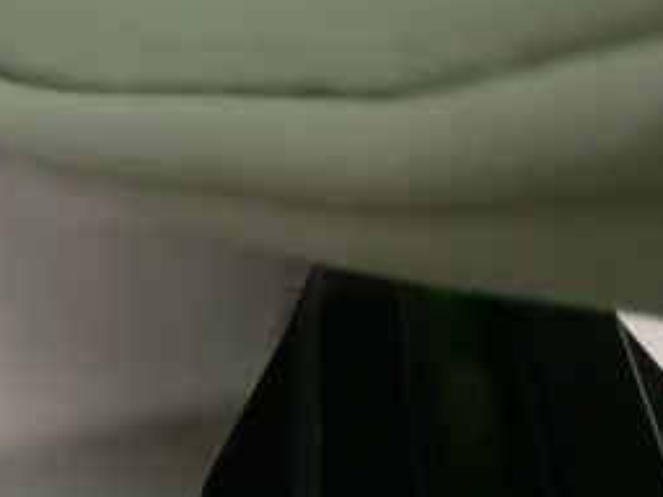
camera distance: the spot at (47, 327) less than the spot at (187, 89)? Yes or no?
no
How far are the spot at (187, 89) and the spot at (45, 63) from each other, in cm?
1.2 cm
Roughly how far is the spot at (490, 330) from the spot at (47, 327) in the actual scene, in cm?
4.2 cm
